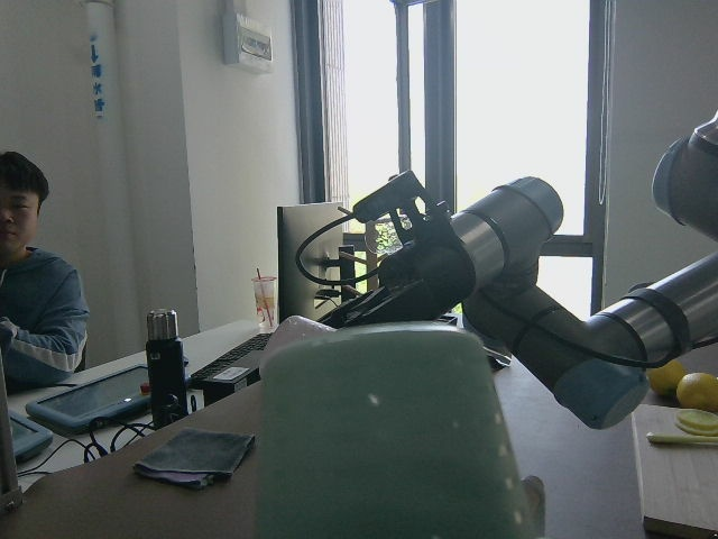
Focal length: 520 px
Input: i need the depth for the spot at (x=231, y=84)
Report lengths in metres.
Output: 2.777
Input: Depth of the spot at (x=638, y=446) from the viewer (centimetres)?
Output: 71.3
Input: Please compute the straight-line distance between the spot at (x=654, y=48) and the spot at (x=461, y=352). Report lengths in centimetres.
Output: 245.9
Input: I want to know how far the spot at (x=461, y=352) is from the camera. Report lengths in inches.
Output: 4.6
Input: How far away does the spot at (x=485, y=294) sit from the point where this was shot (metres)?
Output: 0.516
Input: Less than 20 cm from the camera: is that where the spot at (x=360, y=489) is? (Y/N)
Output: Y
